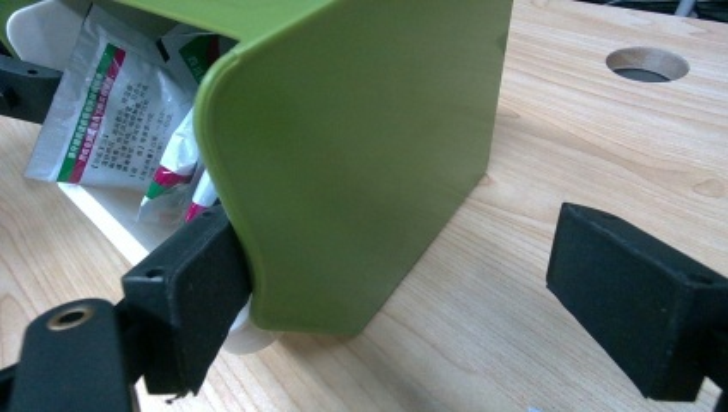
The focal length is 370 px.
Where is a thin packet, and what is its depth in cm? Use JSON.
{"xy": [119, 107], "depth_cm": 15.3}
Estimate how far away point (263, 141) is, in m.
0.068
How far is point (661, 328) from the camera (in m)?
0.066
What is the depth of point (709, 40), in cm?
27.2
